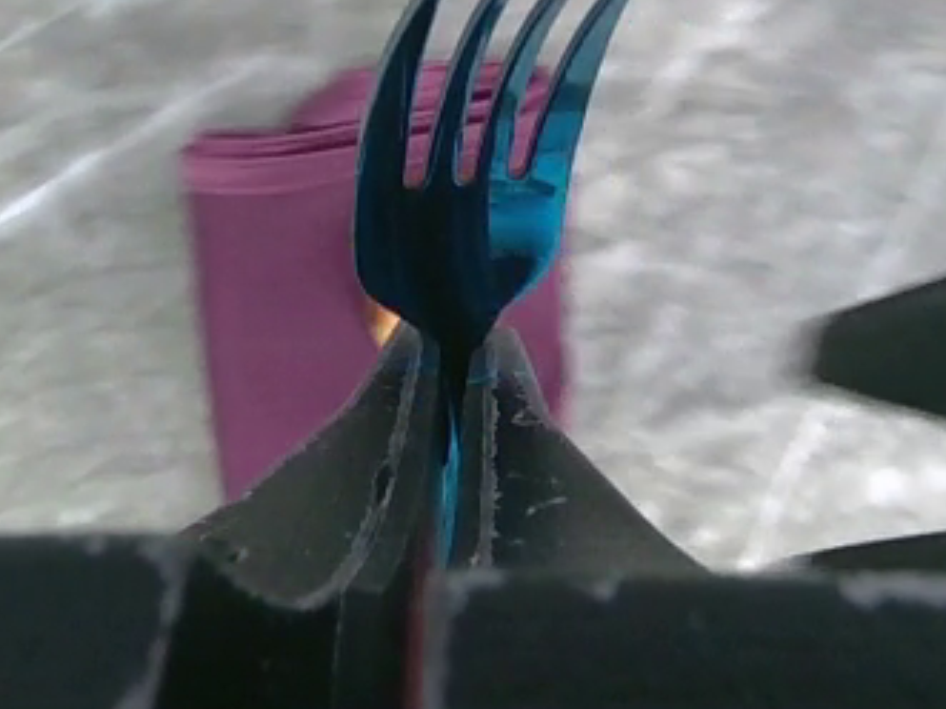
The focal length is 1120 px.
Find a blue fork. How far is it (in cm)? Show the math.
Pixel: (452, 244)
Opposite edges: (357, 221), (544, 272)
Apparent size = sqrt((544 - 357)^2 + (272 - 221)^2) = 194 px
Physical size ≈ 2.3 cm
Distance = focal length * physical size / apparent size = 1120 * 2.3 / 194 = 13.3 cm
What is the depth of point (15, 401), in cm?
23.6
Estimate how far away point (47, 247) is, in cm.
23.1
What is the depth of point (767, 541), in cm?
36.3
